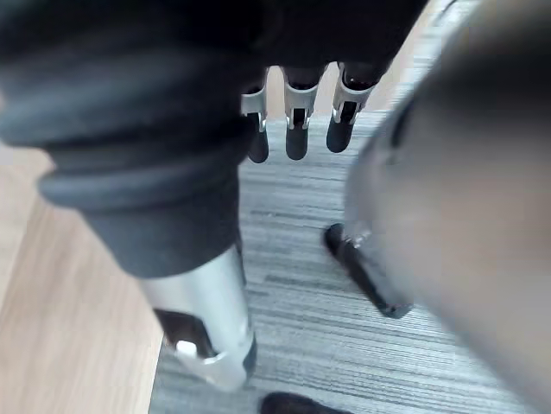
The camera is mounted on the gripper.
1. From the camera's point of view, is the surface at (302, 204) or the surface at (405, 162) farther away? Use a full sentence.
In this photo, of the surface at (405, 162) and the surface at (302, 204), the more distant one is the surface at (302, 204).
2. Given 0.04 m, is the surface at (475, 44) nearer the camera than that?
No.
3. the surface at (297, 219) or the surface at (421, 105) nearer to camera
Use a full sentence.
Between the surface at (297, 219) and the surface at (421, 105), the one more in the foreground is the surface at (421, 105).
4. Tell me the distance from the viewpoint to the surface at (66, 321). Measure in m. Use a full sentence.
The range from the camera to the surface at (66, 321) is 0.515 m.
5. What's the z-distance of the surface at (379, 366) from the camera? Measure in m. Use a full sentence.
The distance from the camera to the surface at (379, 366) is 0.495 m.
